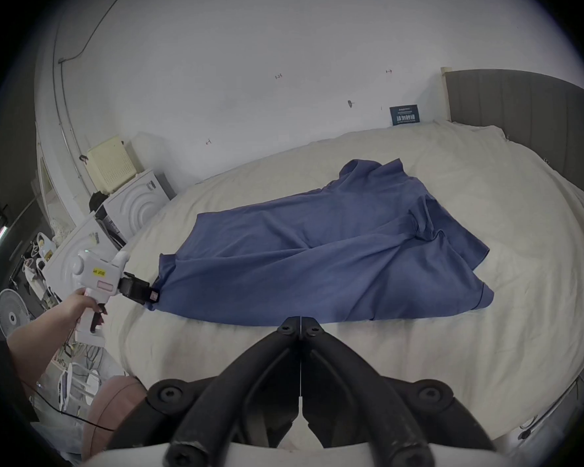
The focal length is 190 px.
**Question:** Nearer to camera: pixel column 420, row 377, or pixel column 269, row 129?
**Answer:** pixel column 420, row 377

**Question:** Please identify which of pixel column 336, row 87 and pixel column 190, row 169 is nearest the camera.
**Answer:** pixel column 336, row 87

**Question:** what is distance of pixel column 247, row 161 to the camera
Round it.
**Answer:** 122 centimeters

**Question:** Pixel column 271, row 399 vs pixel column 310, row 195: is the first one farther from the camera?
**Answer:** nope

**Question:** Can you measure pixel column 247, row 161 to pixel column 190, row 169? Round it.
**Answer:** 54 centimeters

